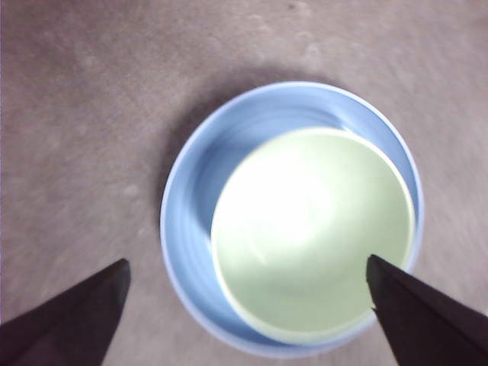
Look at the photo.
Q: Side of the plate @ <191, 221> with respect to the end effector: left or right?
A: left
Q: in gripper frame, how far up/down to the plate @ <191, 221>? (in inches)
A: down: 1.6 in
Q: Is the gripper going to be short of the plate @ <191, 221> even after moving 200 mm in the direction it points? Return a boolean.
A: false
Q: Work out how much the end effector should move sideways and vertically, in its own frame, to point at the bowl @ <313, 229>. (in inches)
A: right: 2.0 in; down: 2.4 in
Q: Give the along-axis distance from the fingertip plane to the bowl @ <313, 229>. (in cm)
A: ~14.3 cm
